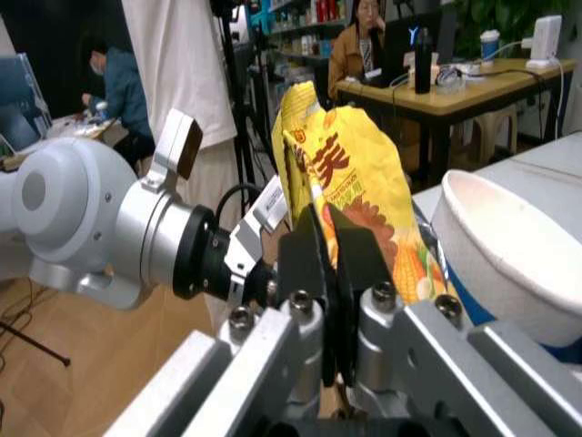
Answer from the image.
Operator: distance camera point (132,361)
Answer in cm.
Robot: 152.3 centimetres
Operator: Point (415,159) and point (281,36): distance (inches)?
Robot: 91.3 inches
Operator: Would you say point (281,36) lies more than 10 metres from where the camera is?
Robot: Nope
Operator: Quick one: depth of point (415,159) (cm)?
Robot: 253.8 centimetres
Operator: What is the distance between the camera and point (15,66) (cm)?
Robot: 324.4 centimetres
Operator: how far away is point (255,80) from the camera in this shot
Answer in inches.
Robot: 149.7 inches
